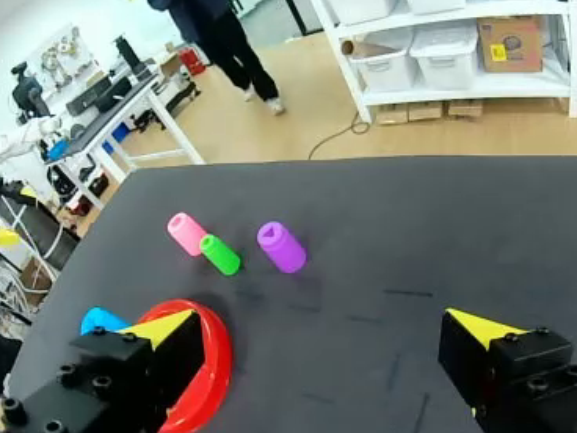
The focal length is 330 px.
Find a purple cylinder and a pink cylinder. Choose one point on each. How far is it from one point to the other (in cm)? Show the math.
Purple cylinder: pixel (276, 240), depth ≈ 32.9 cm
Pink cylinder: pixel (182, 226), depth ≈ 41.3 cm
Difference in the image plane ≈ 14.5 cm
Depth difference = 41.3 − 32.9 = 8.4 cm
Total distance = √(difference in the image plane² + depth difference²) = √(14.5² + 8.4²) = 16.8 cm
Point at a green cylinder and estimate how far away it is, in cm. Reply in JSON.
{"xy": [220, 256], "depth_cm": 37.1}
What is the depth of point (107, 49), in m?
3.386
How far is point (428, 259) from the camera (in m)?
0.306
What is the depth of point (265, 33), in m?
3.538
